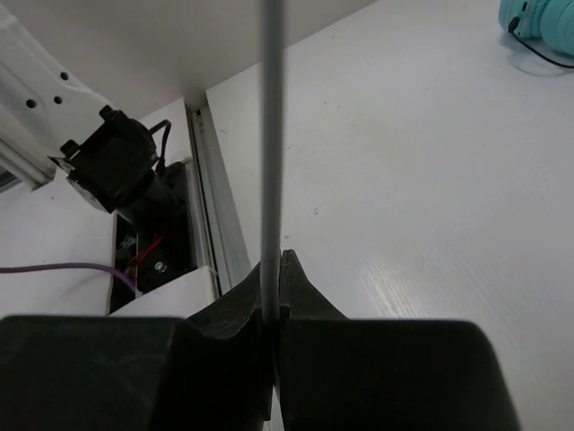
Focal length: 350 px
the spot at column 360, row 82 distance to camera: 487 mm
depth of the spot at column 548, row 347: 226 mm
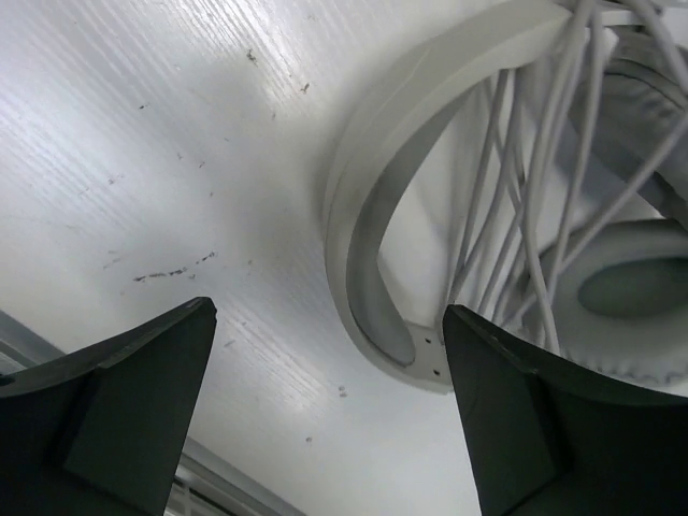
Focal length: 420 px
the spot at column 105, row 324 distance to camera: 207 mm
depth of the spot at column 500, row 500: 94 mm
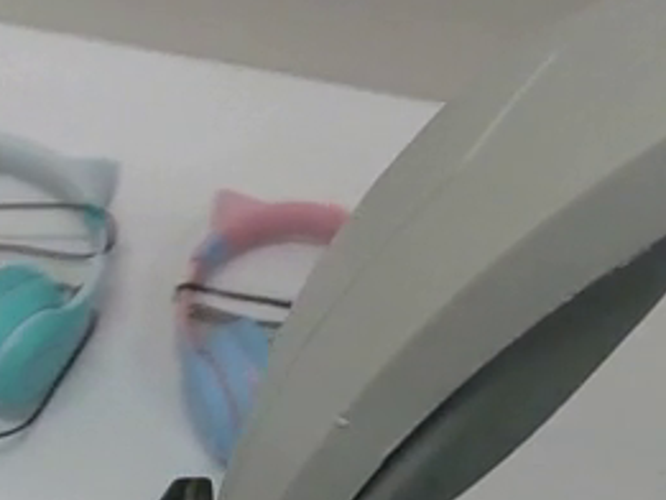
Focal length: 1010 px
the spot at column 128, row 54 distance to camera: 774 mm
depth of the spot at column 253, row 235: 699 mm
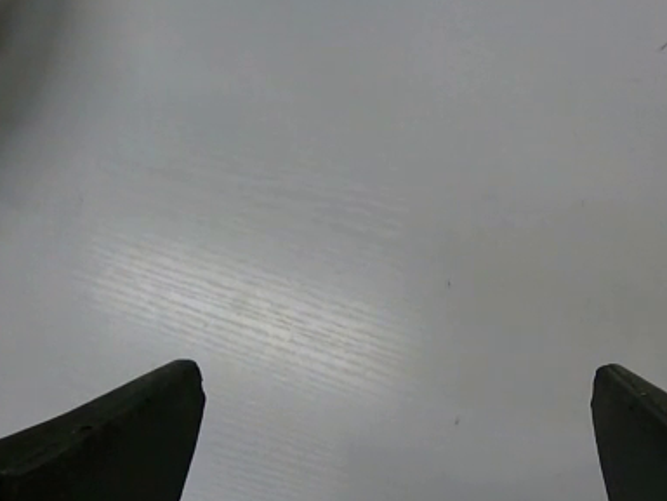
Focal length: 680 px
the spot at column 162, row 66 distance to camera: 363 mm
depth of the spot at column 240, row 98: 352 mm
